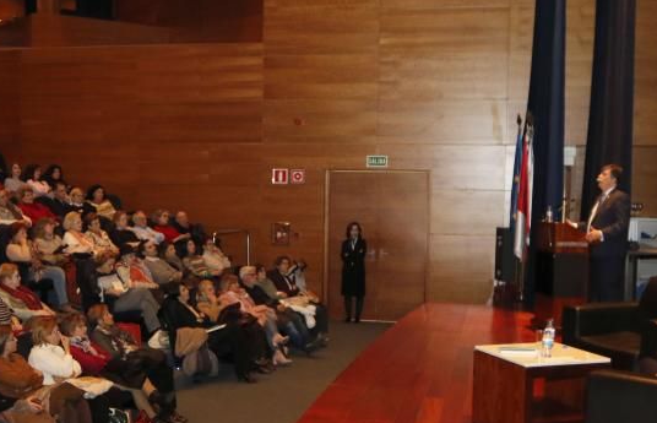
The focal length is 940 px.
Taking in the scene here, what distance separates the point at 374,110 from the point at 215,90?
6.42 feet

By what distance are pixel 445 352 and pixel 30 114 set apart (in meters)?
7.37

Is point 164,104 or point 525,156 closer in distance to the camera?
point 525,156

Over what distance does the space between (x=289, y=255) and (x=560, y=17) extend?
4.23m

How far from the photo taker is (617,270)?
7.00 metres

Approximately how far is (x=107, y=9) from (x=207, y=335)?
514 inches

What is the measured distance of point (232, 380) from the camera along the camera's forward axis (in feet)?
24.6

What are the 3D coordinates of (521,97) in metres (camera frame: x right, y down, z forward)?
(2.16, -1.27, 10.82)

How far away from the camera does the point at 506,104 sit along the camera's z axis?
10850 mm

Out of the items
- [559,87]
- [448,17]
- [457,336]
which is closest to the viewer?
[457,336]

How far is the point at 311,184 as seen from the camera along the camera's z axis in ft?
37.1

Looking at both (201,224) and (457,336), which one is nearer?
(457,336)

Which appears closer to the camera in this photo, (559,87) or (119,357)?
(119,357)

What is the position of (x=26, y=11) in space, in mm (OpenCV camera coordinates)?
(-6105, -4028, 19081)

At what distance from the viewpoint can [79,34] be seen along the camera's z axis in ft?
42.8

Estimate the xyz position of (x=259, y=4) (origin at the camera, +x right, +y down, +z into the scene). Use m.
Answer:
(-0.88, -2.62, 12.13)

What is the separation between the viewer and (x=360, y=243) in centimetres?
1109

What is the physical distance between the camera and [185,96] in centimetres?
1153

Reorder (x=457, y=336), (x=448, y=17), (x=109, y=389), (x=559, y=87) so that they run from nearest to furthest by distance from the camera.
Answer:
(x=109, y=389) → (x=457, y=336) → (x=559, y=87) → (x=448, y=17)

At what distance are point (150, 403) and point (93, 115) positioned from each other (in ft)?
22.0

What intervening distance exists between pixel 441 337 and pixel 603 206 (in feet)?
5.02

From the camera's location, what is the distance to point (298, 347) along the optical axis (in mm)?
8868

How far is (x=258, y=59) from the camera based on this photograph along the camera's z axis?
37.5 feet
